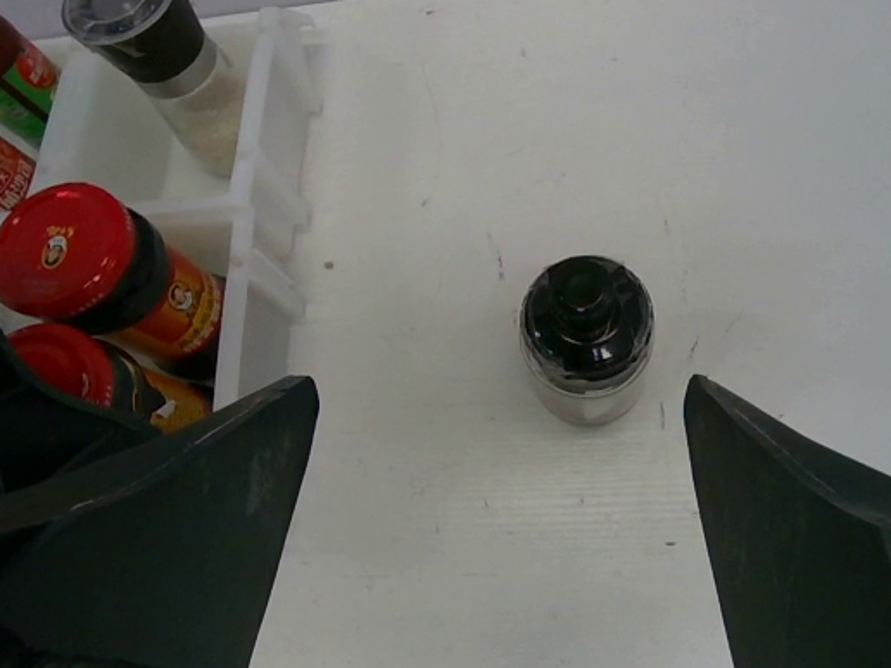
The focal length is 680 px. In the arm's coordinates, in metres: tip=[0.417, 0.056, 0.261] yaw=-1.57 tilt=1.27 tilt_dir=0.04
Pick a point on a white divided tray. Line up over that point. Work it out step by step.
White divided tray: at (237, 223)
Going straight down, the gripper lands at: (572, 510)
Error right in the image ~ -0.172 m
Error up in the image ~ 0.142 m
Image right, in the arm's axes = (cos(yaw), sin(yaw)) = (cos(-1.57), sin(-1.57)) = (0.001, -1.000)
Image up, in the arm's axes = (-sin(yaw), cos(yaw)) = (1.000, 0.001)
Move = error right * image right + error up * image up = -0.172 * (0.001, -1.000) + 0.142 * (1.000, 0.001) = (0.142, 0.172) m
Target = tip + move = (0.417, 0.056) + (0.142, 0.172) = (0.559, 0.228) m
Length of the move = sqrt(0.142**2 + 0.172**2) = 0.223 m
Lined up before moving (within 0.02 m)? 0.223 >= 0.02, so no
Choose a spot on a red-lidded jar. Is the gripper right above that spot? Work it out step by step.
Red-lidded jar: at (75, 259)
Going straight down, the gripper lands at: (572, 510)
Error right in the image ~ -0.209 m
Error up in the image ~ 0.094 m
Image right, in the arm's axes = (cos(yaw), sin(yaw)) = (cos(-1.57), sin(-1.57)) = (0.001, -1.000)
Image up, in the arm's axes = (-sin(yaw), cos(yaw)) = (1.000, 0.001)
Move = error right * image right + error up * image up = -0.209 * (0.001, -1.000) + 0.094 * (1.000, 0.001) = (0.094, 0.209) m
Target = tip + move = (0.417, 0.056) + (0.094, 0.209) = (0.511, 0.265) m
Length of the move = sqrt(0.094**2 + 0.209**2) = 0.229 m
Lined up (within 0.02 m)? 0.229 >= 0.02, so no
